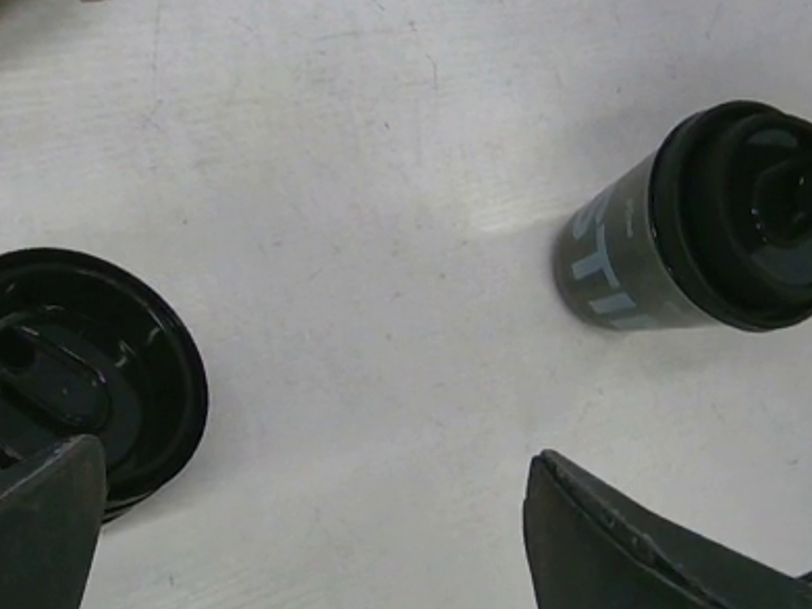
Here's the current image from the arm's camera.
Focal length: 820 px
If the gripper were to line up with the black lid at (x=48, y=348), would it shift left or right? left
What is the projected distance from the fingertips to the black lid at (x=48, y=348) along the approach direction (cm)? 9.2
